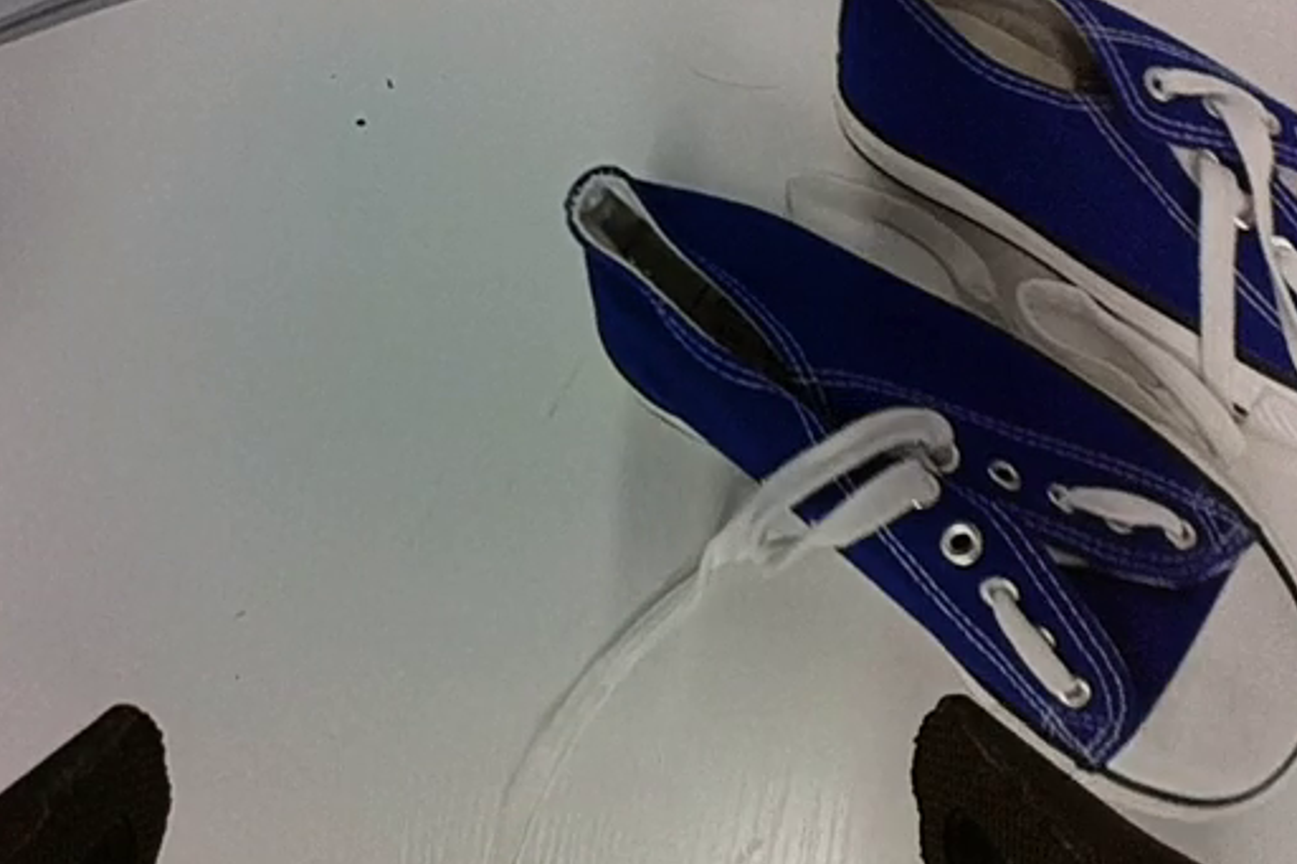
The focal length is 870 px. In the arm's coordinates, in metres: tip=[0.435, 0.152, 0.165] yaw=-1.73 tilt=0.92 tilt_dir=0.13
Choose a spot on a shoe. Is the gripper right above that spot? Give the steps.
Shoe: at (1006, 95)
Going straight down, the gripper lands at: (744, 698)
Offset right in the picture ≈ 0.096 m
Offset up in the picture ≈ 0.147 m
Picture right, in the arm's axes = (cos(yaw), sin(yaw)) = (cos(-1.73), sin(-1.73)) = (-0.159, -0.987)
Picture up, in the arm's axes = (-sin(yaw), cos(yaw)) = (0.987, -0.159)
Move = offset right · picture right + offset up · picture up = 0.096 · (-0.159, -0.987) + 0.147 · (0.987, -0.159) = (0.130, -0.118) m
New position = tip + move = (0.435, 0.152) + (0.130, -0.118) = (0.565, 0.034) m
Distance to move = √(0.130² + (-0.118)²) = 0.176 m
Lined up (within 0.02 m)? 0.176 ≥ 0.02, so no
